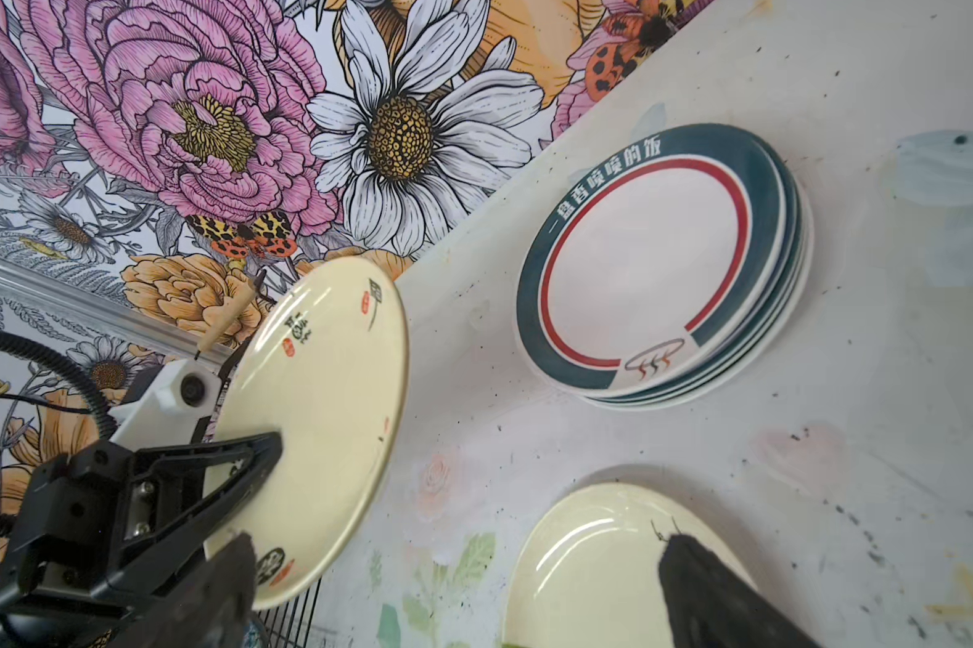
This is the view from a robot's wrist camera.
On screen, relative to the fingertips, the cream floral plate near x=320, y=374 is higher.
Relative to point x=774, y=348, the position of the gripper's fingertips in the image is lower.
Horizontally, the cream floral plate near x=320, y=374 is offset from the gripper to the left.
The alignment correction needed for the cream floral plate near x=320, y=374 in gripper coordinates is 7 cm left and 3 cm down.
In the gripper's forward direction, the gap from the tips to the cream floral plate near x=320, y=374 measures 12 cm.
